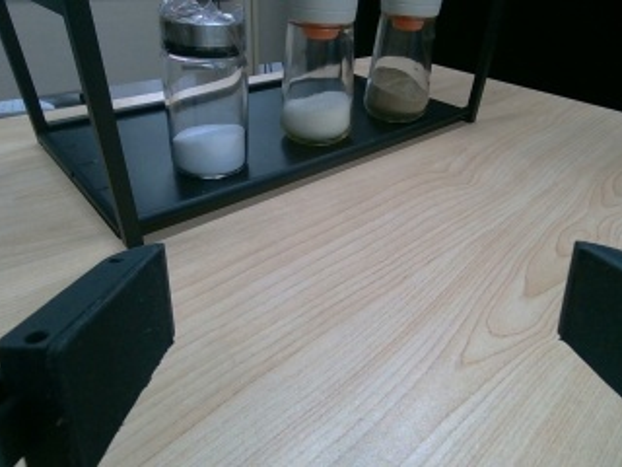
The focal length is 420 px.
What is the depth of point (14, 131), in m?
0.403
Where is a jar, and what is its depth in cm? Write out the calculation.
Location: (397, 92)
Opposite edges: (373, 56), (429, 63)
Apparent size = sqrt((429 - 373)^2 + (63 - 56)^2) = 56 px
Real size: about 5.7 cm
Depth = focal length * real size / apparent size = 420 * 5.7 / 56 = 42.8 cm
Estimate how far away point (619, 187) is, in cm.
37.5
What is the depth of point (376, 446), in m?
0.168
